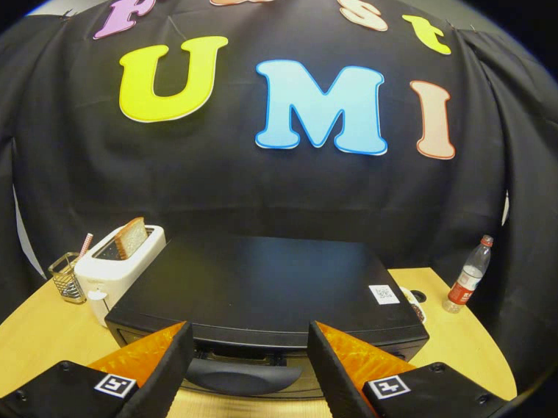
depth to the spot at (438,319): 40.1 centimeters
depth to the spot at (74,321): 27.4 centimeters
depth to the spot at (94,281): 25.2 centimeters
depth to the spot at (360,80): 53.6 centimeters
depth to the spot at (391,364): 7.4 centimeters
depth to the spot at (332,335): 11.3 centimeters
